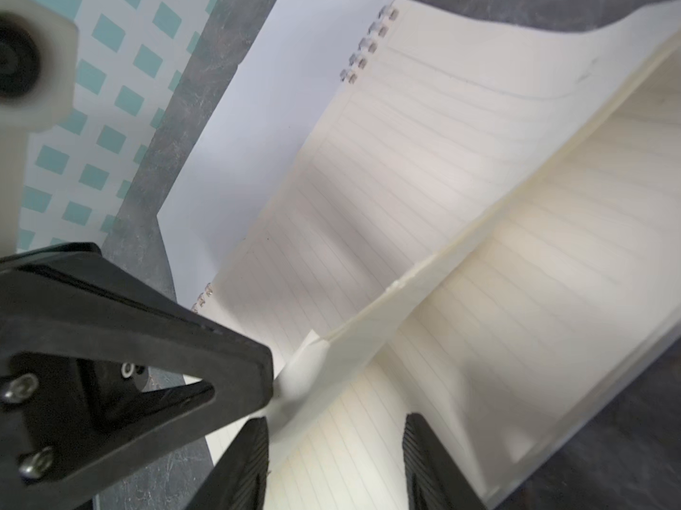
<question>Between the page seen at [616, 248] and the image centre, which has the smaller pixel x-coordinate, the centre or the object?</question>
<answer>the centre</answer>
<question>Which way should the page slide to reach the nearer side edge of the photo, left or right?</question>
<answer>right</answer>
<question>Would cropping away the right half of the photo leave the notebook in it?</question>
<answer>no</answer>
